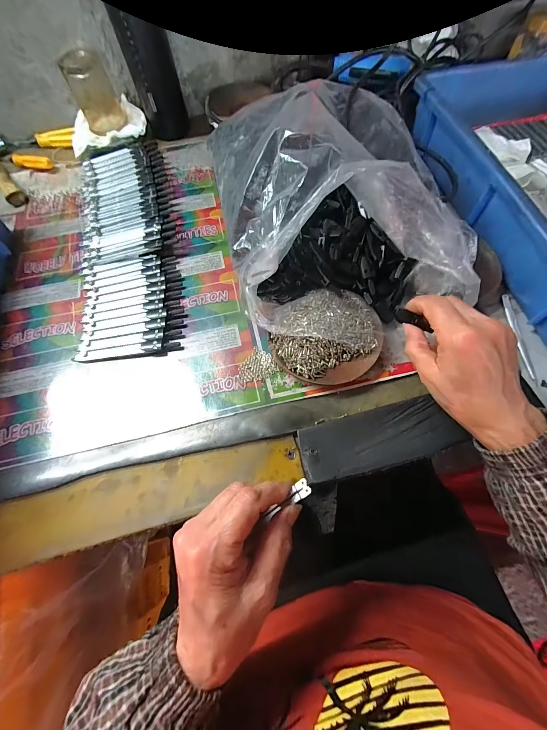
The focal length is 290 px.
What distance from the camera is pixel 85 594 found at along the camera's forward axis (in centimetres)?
48.7

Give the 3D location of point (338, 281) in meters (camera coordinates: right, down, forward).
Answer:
(0.071, -0.092, 0.323)

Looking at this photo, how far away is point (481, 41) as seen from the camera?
0.423 m

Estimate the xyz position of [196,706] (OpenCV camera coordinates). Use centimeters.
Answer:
(-4.4, 19.4, 16.8)

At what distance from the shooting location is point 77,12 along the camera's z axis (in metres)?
0.385

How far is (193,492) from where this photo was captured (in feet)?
0.855

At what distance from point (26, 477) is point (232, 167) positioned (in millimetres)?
367

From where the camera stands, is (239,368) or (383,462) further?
(239,368)

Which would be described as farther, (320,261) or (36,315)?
(36,315)

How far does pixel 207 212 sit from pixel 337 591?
1.618 ft

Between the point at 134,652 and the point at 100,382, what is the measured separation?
22.4 cm

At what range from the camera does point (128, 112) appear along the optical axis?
46.2 cm

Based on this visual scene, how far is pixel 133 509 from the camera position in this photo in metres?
0.256

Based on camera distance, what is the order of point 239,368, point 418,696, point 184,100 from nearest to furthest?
1. point 418,696
2. point 239,368
3. point 184,100

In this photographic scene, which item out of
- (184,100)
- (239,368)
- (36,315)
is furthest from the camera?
(184,100)

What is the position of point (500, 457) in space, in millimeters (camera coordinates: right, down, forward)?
(172, 70, 222)

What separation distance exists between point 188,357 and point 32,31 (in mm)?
489

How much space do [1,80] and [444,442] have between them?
2.400ft

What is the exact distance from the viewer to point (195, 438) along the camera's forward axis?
0.276m

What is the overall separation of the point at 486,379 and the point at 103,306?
1.265 ft

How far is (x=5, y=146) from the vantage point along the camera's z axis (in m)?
0.466

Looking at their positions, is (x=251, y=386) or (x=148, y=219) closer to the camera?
(x=251, y=386)

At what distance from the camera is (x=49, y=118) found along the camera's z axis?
1.512 ft
